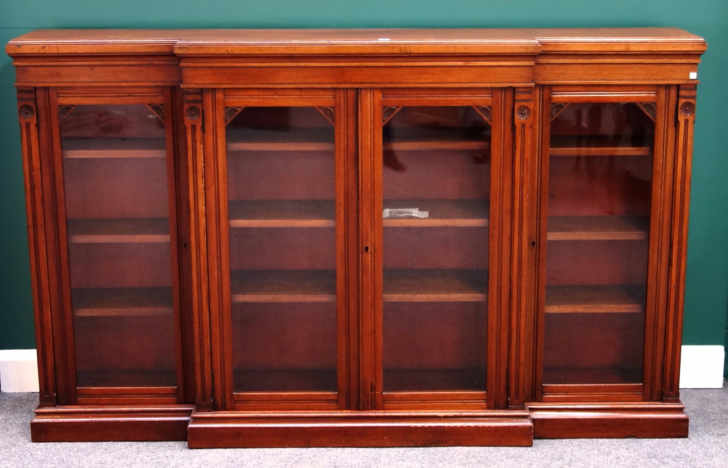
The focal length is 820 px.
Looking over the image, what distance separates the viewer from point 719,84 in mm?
2832

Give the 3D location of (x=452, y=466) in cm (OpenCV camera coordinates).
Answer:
(27, 70, 247)

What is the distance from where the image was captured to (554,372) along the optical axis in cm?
266

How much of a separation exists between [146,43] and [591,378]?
5.71 ft

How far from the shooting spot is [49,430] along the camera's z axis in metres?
2.65

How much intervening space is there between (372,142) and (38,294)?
1.17 meters

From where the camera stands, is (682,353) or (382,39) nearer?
(382,39)

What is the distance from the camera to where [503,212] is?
2469 mm

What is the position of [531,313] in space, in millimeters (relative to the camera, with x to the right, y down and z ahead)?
(531, 251, 2596)

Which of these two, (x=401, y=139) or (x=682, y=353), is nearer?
(x=401, y=139)

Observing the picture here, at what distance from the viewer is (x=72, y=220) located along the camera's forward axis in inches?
101

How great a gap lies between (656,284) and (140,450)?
1711 millimetres

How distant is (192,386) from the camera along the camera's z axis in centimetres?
266

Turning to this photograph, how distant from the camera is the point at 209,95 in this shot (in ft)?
7.78

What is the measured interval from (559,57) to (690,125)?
45 centimetres

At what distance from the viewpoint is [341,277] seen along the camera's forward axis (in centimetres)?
253

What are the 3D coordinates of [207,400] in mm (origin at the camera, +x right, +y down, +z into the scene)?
(-498, 528, 2598)

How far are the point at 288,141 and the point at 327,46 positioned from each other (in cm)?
31

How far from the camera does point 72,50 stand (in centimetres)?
241

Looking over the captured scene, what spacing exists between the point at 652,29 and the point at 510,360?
1.15 metres
